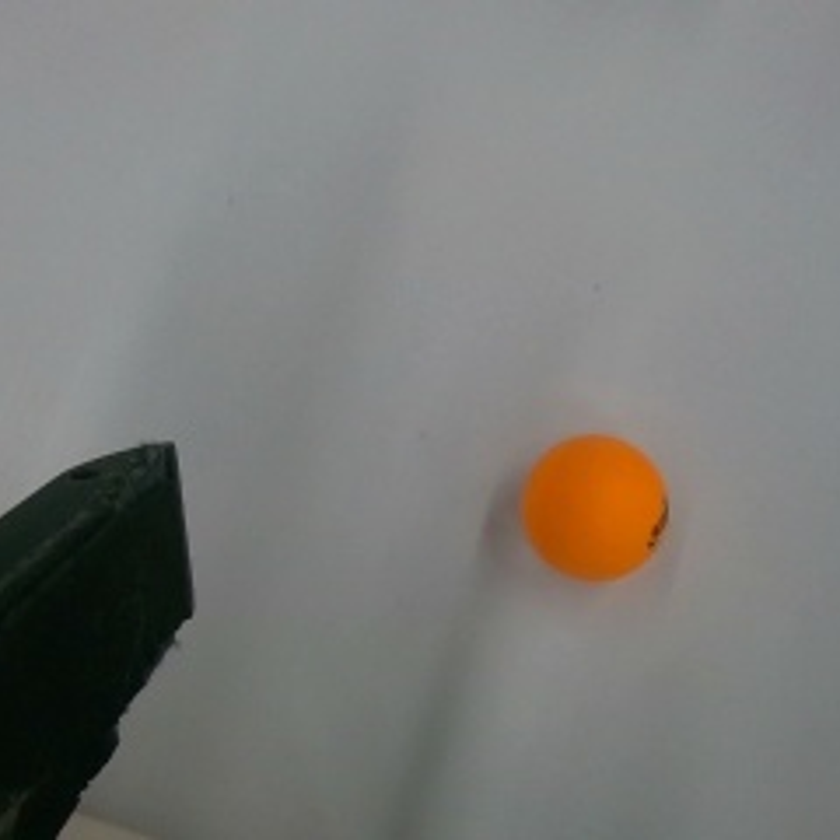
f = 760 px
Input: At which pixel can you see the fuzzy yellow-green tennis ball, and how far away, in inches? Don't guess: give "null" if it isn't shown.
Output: null
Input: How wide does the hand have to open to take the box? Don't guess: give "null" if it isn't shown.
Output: null
